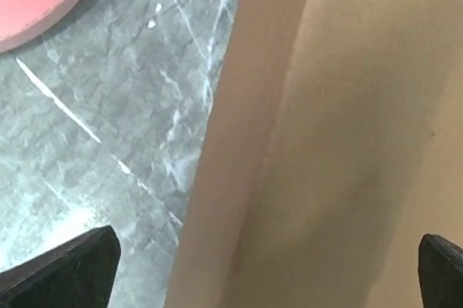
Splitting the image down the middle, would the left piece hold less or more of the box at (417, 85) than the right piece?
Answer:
Less.
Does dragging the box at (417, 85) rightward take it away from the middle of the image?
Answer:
Yes.
